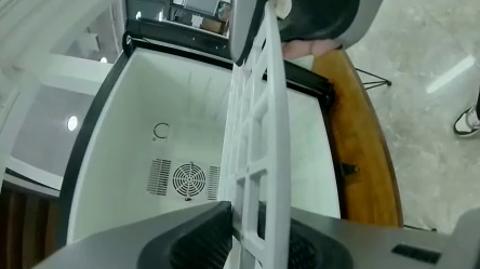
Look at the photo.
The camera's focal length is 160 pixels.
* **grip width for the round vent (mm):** 84
